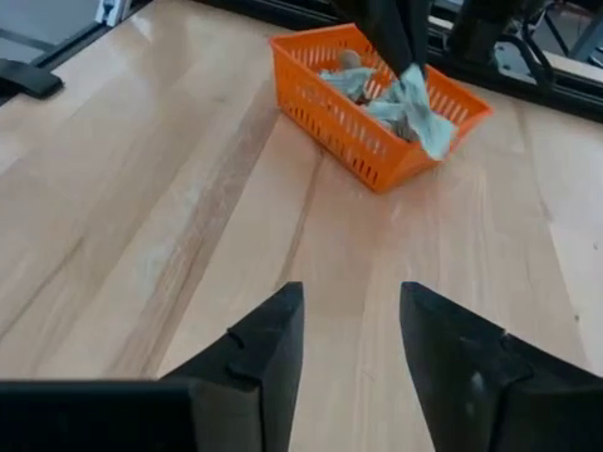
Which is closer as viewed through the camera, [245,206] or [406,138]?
[245,206]

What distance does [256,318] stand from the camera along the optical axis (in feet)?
0.267

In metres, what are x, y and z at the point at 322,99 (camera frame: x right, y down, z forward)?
(0.015, -0.091, 0.294)

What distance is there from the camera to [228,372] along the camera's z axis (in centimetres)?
6.0

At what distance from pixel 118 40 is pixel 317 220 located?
26.6 cm

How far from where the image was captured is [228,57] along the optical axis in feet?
1.304

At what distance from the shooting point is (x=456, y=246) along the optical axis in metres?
0.282

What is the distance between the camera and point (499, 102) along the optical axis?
450 millimetres

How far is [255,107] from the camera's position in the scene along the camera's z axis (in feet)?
1.144

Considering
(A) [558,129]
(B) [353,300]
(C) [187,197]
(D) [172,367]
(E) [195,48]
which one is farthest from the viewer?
(A) [558,129]

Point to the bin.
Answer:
[374,111]

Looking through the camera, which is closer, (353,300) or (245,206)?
(353,300)

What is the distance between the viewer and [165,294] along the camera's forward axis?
21.6 cm

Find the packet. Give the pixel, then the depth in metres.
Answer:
[421,106], 0.220 metres

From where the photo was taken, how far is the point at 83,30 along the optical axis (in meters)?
0.376

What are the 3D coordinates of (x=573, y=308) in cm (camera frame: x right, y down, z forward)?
(18.1, 5.5, 26.4)

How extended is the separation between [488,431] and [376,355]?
0.157 meters

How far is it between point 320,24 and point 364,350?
1.243 feet

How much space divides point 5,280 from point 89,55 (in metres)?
0.230
